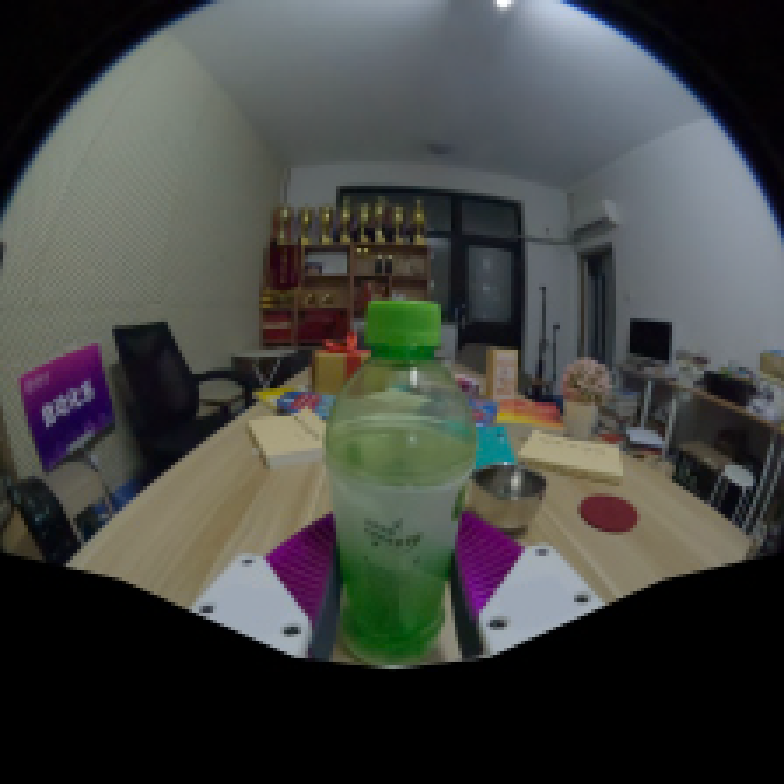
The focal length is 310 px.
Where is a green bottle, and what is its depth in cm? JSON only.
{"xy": [400, 435], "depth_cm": 8.7}
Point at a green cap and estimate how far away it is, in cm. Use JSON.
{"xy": [390, 323], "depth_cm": 9.7}
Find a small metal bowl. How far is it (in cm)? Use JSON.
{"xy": [495, 505], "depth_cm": 26.3}
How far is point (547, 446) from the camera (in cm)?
47.8
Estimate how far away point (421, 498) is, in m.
0.09
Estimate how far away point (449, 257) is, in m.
3.30
